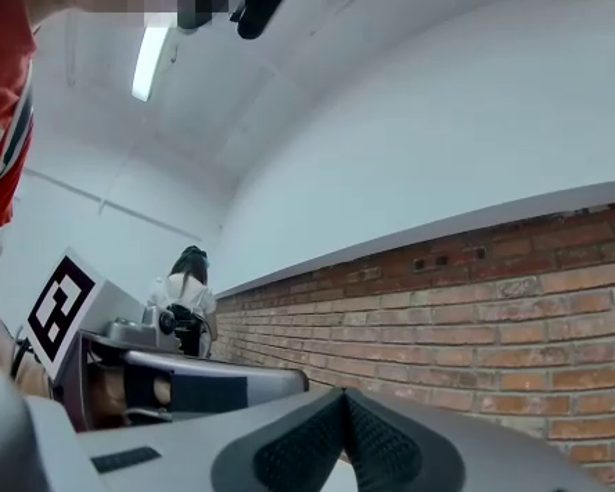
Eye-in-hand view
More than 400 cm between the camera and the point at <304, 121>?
nope
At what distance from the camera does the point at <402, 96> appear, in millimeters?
approx. 914 mm
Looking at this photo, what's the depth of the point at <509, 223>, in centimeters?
approx. 45 cm
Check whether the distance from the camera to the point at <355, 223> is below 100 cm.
yep
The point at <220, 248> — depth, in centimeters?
approx. 251 cm
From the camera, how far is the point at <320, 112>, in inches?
approx. 68 in
